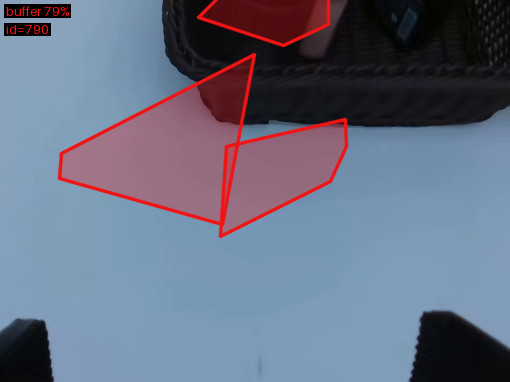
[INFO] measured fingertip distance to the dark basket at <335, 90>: 273 mm
